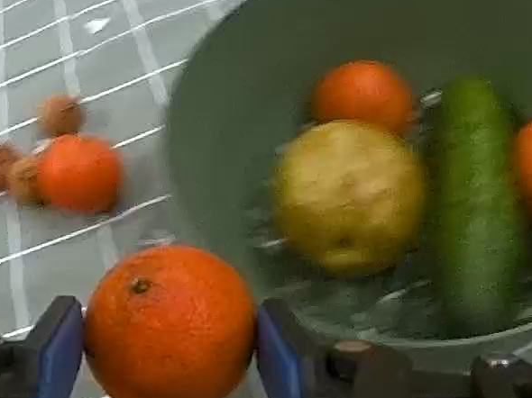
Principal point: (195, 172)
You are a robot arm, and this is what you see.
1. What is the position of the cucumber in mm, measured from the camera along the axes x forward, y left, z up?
(228, -111, -27)
